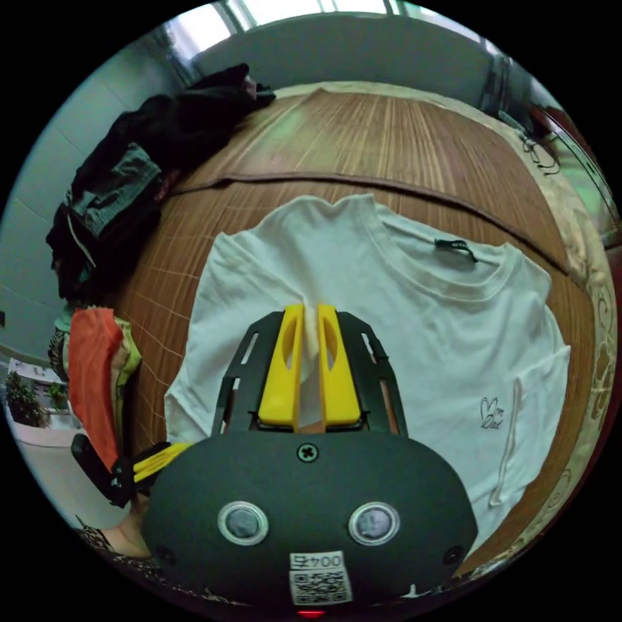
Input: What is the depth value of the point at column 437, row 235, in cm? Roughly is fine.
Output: Approximately 18 centimetres.
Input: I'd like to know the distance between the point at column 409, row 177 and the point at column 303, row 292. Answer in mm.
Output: Approximately 240 millimetres.
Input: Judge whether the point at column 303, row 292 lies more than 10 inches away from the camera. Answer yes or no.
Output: No.
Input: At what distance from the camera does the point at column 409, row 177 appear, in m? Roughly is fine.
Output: Approximately 0.20 metres.
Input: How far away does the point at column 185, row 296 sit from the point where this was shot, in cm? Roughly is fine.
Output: Approximately 24 centimetres.
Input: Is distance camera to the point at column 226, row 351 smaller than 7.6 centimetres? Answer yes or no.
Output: No.
